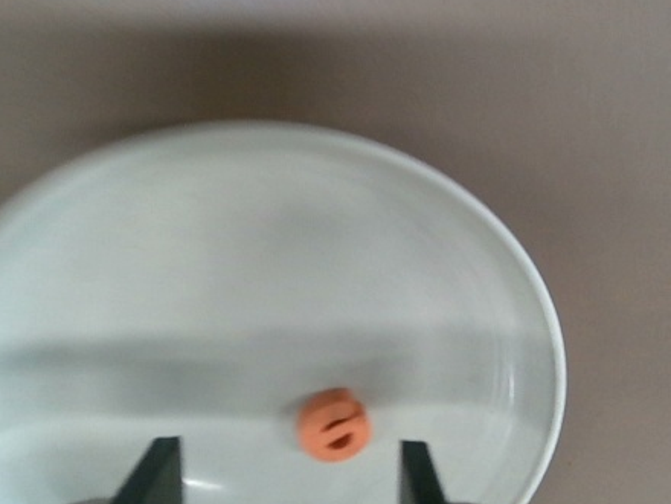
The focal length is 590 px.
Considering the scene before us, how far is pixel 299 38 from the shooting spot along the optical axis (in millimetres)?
165

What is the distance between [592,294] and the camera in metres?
0.207

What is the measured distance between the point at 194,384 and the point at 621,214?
0.154 m

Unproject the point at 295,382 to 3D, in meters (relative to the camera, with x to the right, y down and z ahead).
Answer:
(-0.014, 0.045, 0.204)

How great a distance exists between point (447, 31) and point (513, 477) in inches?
5.95

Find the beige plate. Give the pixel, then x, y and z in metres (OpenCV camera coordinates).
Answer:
(70, 281), at (-0.080, 0.009, 0.178)

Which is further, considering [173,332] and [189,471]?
[189,471]

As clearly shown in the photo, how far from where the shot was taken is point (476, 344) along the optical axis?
0.200 m

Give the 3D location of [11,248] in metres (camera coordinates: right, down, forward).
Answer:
(-0.088, -0.001, 0.160)

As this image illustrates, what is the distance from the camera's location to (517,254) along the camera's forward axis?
172 millimetres

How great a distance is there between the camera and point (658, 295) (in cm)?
21.0

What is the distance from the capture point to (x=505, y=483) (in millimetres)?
210

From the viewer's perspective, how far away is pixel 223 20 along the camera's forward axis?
0.161 meters

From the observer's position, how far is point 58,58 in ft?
0.526

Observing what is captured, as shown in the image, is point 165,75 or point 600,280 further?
point 600,280

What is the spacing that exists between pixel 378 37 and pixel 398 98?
0.060 ft

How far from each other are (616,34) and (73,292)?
0.181 m

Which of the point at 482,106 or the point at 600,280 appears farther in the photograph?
the point at 600,280
